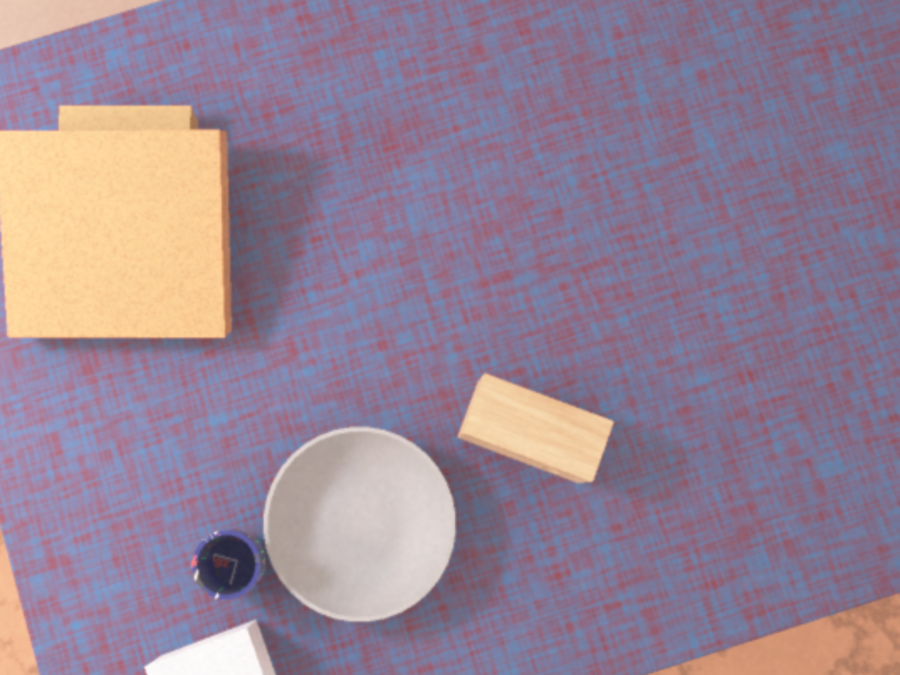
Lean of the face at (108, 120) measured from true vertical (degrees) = 90 deg
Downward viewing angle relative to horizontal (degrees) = 81 deg
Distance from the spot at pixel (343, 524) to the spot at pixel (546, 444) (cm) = 16.6 centimeters
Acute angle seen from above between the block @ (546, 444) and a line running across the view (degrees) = 20 deg
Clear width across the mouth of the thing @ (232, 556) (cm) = 4.1 centimeters
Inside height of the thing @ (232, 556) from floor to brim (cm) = 5.8 centimeters
